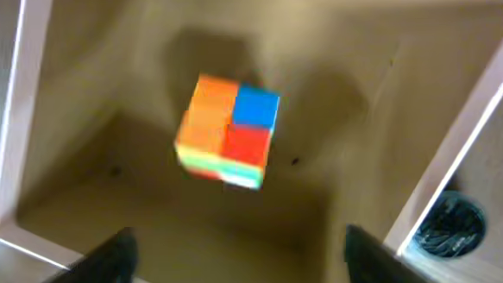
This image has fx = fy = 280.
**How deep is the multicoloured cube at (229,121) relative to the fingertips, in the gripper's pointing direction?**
86mm

